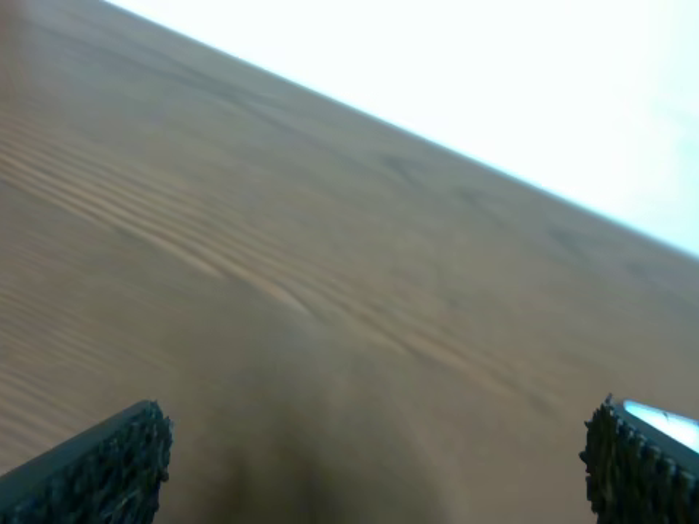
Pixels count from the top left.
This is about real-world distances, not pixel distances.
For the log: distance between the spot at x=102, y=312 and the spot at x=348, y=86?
409 mm

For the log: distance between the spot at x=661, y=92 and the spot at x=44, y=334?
588 mm

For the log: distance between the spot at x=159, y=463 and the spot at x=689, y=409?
404 mm

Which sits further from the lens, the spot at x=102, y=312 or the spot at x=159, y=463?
the spot at x=102, y=312

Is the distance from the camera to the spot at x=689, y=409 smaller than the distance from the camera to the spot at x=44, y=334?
no

